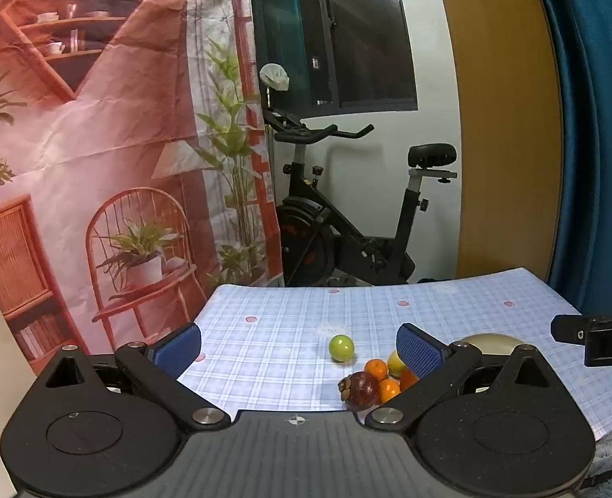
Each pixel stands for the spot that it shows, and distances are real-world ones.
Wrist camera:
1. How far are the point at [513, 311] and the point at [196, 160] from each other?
1071 mm
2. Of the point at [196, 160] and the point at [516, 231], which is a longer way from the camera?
the point at [196, 160]
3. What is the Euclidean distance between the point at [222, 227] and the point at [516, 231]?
1030 mm
